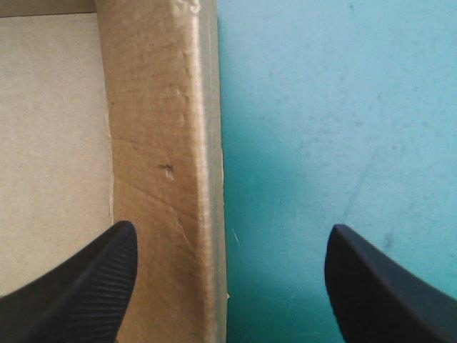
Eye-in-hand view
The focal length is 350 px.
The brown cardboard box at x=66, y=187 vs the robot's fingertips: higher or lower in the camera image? higher
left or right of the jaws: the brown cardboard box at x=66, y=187 left
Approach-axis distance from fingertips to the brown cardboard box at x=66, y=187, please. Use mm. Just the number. 98
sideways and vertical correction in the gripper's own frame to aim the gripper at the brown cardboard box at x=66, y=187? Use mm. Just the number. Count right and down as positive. -103, 25
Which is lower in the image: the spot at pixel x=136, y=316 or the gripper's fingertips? the spot at pixel x=136, y=316
